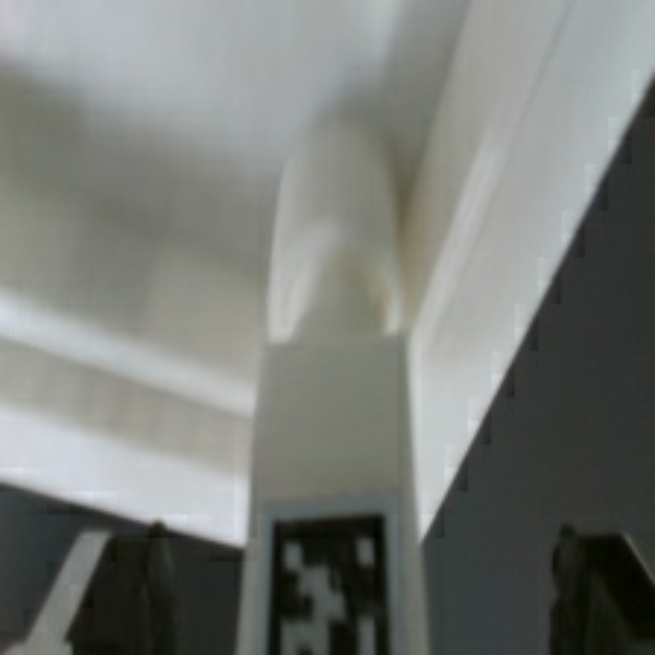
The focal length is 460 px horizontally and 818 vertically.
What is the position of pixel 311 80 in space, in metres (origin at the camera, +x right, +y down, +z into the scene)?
(-0.005, -0.036, 0.121)

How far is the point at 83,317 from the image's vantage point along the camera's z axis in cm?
12.1

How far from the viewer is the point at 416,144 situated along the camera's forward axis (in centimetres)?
12.8

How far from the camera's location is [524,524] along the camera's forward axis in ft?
0.662

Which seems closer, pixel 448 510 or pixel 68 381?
pixel 68 381

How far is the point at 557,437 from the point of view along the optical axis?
7.13 inches

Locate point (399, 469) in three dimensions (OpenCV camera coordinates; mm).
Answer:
(12, 15, 86)

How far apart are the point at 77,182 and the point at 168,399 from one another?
0.139 feet

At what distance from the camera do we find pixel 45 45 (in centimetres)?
11.6

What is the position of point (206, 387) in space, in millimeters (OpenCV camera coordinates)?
(-36, 10, 132)

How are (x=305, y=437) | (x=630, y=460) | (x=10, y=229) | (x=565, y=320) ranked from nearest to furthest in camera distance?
(x=305, y=437) → (x=10, y=229) → (x=565, y=320) → (x=630, y=460)

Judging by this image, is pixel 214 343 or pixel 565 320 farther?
pixel 565 320

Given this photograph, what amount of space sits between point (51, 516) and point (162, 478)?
8.5 centimetres

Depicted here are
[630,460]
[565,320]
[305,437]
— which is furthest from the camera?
[630,460]

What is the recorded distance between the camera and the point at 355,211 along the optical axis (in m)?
0.111

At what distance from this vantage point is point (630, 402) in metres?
0.175

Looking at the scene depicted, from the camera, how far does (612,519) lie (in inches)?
7.95

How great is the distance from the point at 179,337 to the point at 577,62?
10.3 cm

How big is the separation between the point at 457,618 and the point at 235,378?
0.502 ft

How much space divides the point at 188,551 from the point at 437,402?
4.87 inches

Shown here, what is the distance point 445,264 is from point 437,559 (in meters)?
0.120

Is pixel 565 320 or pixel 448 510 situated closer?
pixel 565 320

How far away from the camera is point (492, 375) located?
0.129 m
